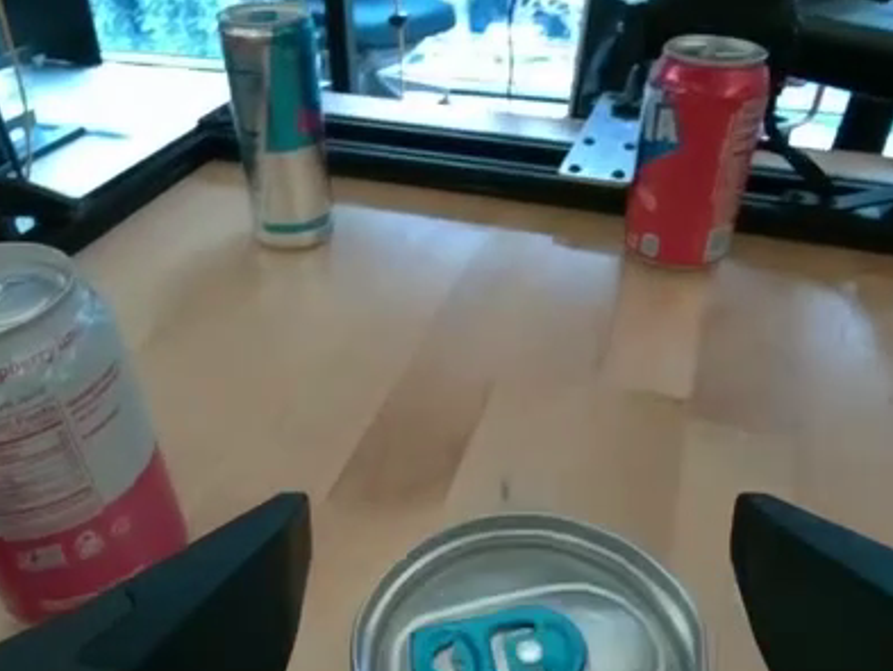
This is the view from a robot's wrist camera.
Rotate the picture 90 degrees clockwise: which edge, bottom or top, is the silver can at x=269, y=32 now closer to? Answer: top
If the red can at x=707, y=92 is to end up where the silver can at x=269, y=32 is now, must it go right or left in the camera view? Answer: left
